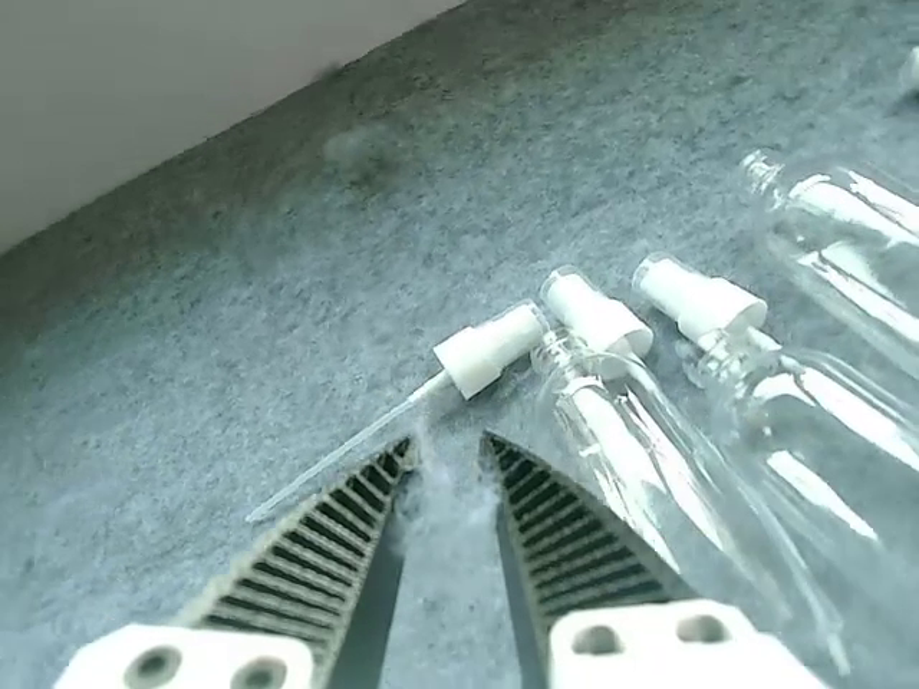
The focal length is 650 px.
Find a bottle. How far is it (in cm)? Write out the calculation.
Pixel: (822, 444)
Endpoints: (752, 490), (890, 396)
Span in the image = √((890 - 752)² + (490 - 396)²) = 167 px
Real span ≈ 4.9 cm
Distance from the camera = focal length × real span / span in the image = 650 × 4.9 / 167 = 19.1 cm
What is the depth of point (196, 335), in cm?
33.8
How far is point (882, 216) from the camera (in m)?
0.193
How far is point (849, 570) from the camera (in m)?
0.169
